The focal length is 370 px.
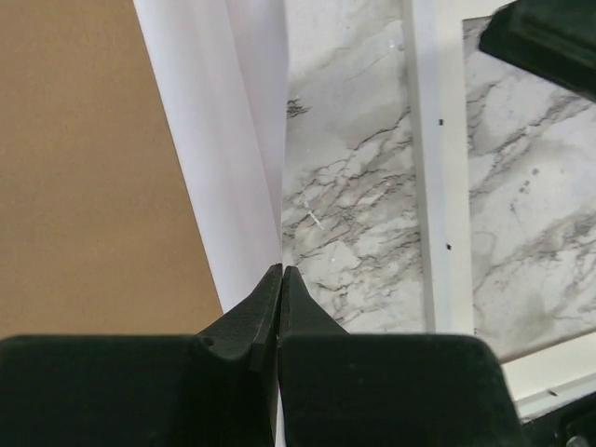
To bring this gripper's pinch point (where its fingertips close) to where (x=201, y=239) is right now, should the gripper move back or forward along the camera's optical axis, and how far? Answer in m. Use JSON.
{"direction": "forward", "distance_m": 0.113}

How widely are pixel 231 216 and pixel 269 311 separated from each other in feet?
0.574

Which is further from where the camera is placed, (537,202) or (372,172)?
(537,202)

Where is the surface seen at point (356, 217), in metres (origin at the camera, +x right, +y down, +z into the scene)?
(0.043, -0.008, 0.285)

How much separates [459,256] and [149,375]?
319 mm

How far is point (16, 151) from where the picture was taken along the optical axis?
22.2 cm

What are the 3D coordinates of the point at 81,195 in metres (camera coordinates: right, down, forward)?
(-0.144, -0.022, 0.236)

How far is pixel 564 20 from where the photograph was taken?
10.8 centimetres

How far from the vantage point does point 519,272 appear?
33.6cm

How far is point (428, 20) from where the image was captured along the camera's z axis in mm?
257

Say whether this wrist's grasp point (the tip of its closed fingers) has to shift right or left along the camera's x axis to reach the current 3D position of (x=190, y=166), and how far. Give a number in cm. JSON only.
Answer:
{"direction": "left", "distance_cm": 6.9}

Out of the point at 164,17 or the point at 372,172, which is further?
the point at 372,172

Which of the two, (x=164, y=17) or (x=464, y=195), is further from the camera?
(x=464, y=195)

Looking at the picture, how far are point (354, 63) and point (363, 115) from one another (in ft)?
0.118

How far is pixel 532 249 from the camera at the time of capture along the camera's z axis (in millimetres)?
332

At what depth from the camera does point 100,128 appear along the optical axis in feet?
0.751

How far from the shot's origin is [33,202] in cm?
23.1

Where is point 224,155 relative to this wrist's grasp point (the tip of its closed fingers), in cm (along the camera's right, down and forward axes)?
(-4.6, -6.9, 10.2)

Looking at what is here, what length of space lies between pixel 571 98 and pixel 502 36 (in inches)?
9.91

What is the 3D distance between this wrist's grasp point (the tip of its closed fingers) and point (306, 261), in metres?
0.137

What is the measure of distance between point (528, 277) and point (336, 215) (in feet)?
0.667

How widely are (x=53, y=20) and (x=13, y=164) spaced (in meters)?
0.089

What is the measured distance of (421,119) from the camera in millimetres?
276

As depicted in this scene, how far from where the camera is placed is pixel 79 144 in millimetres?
229

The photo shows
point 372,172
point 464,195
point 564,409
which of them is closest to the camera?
point 372,172

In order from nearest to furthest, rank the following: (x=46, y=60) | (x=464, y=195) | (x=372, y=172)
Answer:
1. (x=46, y=60)
2. (x=372, y=172)
3. (x=464, y=195)

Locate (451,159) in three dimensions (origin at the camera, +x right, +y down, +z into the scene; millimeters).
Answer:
(120, -54, 290)
